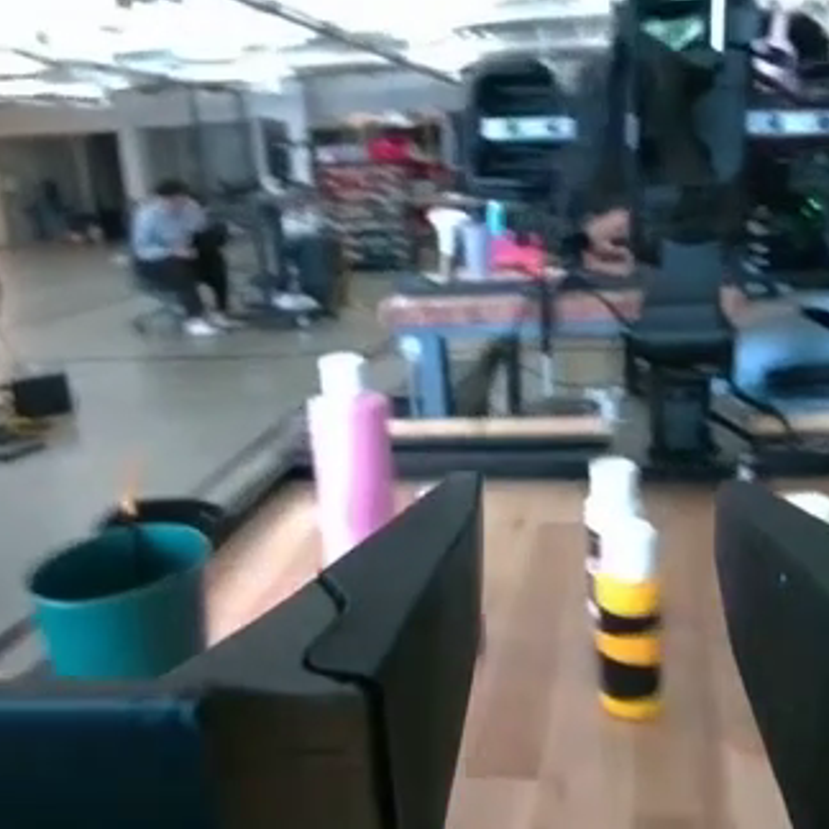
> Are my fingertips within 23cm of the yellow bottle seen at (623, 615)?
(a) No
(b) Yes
(a) No
